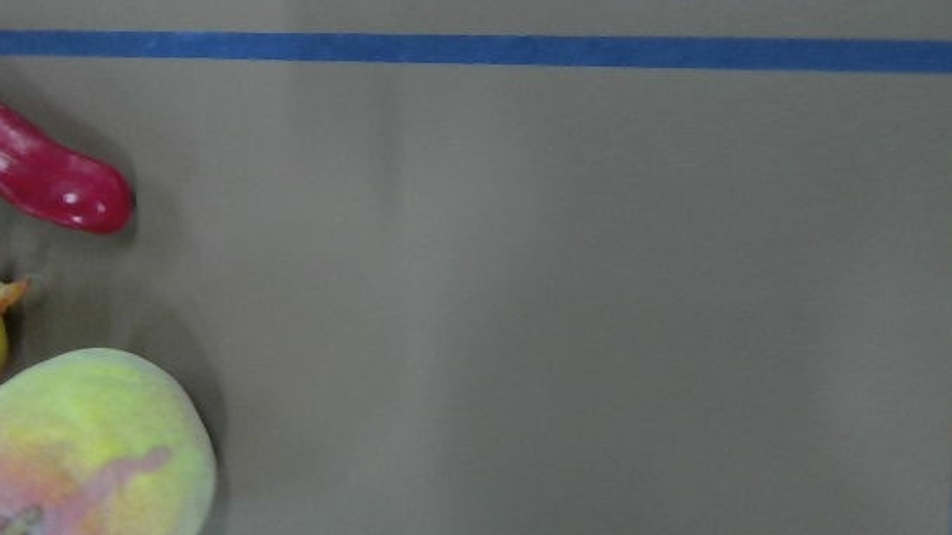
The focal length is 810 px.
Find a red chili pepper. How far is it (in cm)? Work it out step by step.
Position in the image: (65, 187)
Opposite edges: (5, 196), (43, 131)
Size in the image = √((43 − 5)² + (196 − 131)²) = 75 px
Actual size ≈ 2.7 cm
Distance = focal length × actual size / size in the image = 810 × 2.7 / 75 = 29.2 cm
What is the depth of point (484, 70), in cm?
27.6
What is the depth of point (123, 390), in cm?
26.7
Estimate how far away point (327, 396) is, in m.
0.297
